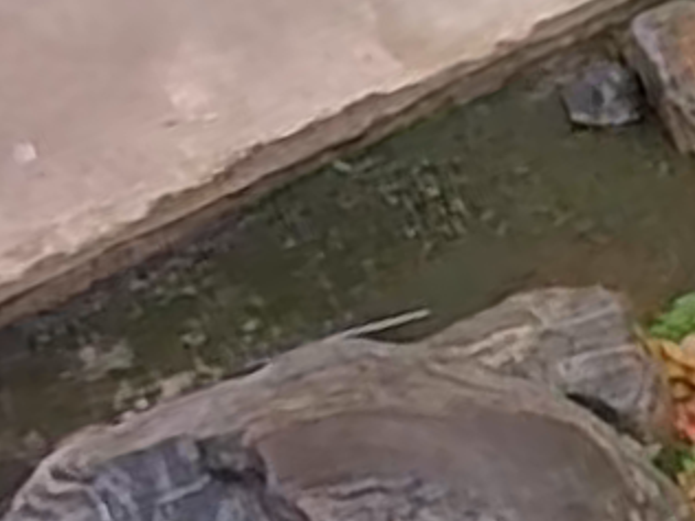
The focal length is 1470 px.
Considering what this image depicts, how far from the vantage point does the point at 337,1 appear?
5.514 feet

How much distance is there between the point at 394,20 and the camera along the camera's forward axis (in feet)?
5.53

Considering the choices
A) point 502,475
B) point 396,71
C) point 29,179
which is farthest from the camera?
point 396,71

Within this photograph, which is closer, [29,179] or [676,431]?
[676,431]

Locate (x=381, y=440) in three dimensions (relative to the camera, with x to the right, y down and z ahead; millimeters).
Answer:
(26, 136, 1114)

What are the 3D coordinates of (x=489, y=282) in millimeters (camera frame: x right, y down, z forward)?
(141, 22, 1461)

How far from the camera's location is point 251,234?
4.885 feet

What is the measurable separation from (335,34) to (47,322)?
0.48m

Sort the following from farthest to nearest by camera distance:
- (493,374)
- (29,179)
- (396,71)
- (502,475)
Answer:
(396,71) → (29,179) → (493,374) → (502,475)

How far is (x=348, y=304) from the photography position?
1.46m

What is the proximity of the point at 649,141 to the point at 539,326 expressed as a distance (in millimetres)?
354

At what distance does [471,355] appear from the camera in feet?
4.21

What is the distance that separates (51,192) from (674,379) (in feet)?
2.05

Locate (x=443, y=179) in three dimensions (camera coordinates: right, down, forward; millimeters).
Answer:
(102, -87, 1570)

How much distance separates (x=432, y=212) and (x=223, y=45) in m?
0.30

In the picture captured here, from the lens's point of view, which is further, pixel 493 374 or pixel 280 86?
pixel 280 86

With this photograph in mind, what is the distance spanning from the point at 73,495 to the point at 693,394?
21.79 inches

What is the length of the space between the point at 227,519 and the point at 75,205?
0.45 metres

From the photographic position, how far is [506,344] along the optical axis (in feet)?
4.29

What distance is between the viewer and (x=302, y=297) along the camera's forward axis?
4.779 ft

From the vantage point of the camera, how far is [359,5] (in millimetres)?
1690

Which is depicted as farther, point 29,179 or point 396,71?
point 396,71

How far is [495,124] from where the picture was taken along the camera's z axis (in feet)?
5.31
